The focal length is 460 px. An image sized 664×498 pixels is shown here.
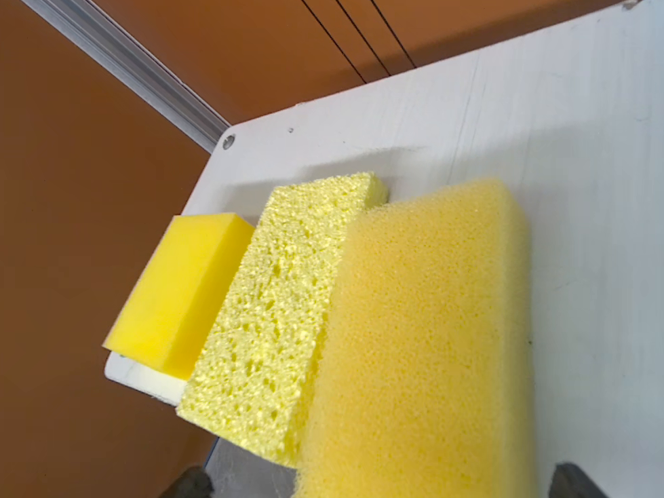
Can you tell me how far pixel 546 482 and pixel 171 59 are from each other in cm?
66.5

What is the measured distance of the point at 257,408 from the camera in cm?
19.3

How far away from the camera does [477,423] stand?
0.121 m

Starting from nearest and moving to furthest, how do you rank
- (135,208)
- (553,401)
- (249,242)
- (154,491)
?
1. (553,401)
2. (249,242)
3. (135,208)
4. (154,491)

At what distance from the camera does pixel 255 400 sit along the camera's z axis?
196 millimetres

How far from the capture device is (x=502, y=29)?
1.166ft

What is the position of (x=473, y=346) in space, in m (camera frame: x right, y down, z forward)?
(0.042, 0.027, 0.131)

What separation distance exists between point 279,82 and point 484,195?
18.63 inches

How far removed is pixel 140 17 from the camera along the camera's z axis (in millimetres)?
589

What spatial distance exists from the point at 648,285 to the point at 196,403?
19.0cm

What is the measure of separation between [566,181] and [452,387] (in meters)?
0.088

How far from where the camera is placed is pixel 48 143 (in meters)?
0.621

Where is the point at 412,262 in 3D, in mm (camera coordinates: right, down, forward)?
(29, 4, 161)

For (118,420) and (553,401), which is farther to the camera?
(118,420)

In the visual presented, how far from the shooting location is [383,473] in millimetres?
133

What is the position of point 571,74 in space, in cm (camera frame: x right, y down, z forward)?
(10.4, -7.1, 18.5)

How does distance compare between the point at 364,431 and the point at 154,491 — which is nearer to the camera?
the point at 364,431

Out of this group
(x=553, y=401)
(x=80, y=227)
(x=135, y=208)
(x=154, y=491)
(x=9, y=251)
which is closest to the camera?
(x=553, y=401)

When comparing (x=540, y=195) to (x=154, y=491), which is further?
(x=154, y=491)

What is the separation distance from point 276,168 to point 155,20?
387mm

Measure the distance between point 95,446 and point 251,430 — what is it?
2.036 feet

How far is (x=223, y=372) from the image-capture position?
0.219m

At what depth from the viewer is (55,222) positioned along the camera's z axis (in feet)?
2.087
